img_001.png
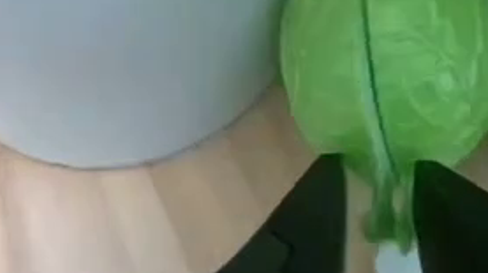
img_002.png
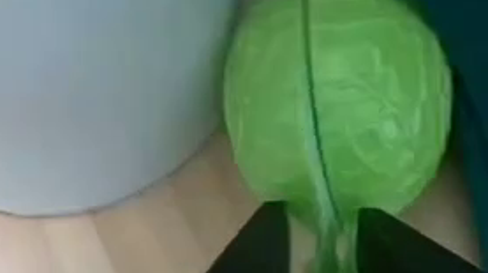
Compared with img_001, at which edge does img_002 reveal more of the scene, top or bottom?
top
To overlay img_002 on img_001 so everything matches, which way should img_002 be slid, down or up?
up
